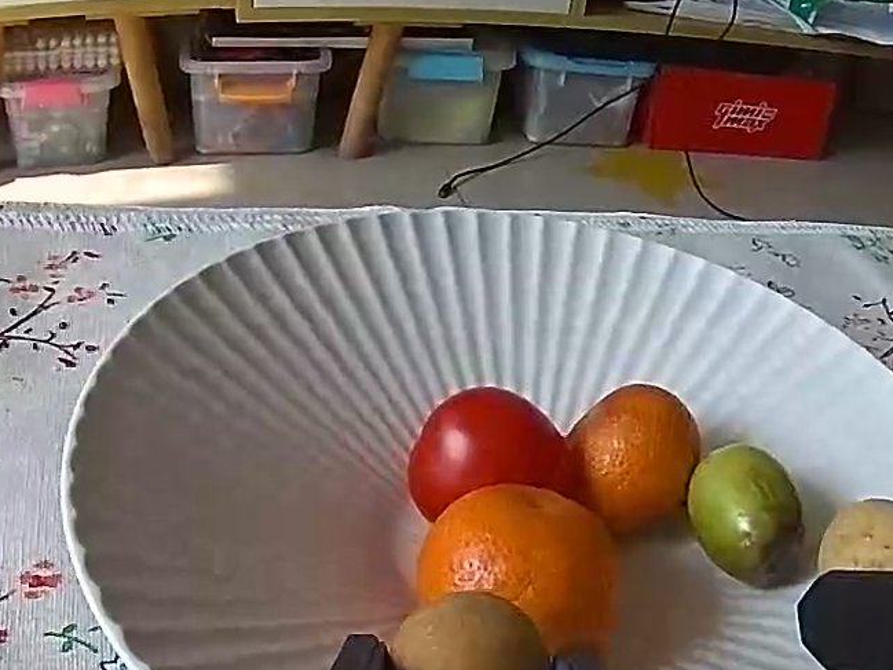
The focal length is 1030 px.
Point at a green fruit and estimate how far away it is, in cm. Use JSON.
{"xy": [743, 512], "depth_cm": 21.4}
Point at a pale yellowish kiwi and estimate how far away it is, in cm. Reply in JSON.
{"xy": [881, 538], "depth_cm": 16.8}
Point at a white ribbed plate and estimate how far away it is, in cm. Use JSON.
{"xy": [252, 438], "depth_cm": 22.9}
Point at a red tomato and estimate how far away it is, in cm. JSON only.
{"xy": [486, 449], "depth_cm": 21.9}
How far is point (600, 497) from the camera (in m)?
0.229
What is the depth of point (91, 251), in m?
0.315
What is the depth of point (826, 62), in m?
1.263
